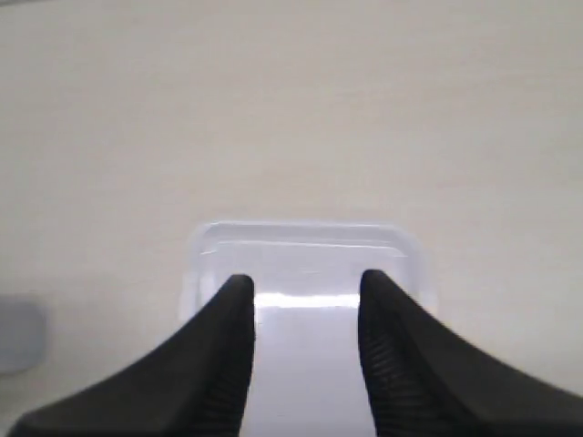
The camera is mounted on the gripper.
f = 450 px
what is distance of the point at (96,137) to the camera 45.0 cm
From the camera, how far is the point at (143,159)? 43.3 cm
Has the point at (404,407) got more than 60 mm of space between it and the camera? yes
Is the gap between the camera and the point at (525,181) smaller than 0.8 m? yes
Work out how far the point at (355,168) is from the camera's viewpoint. 39.2 cm
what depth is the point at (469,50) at 41.1 cm
